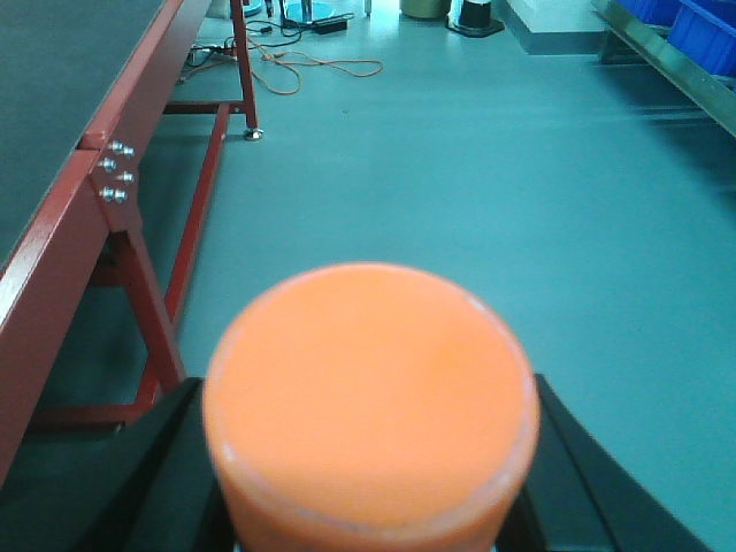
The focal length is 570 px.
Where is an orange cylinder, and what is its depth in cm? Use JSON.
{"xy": [370, 396], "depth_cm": 8.6}
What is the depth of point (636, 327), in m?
1.506
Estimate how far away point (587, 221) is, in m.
1.826
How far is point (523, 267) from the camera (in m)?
1.669
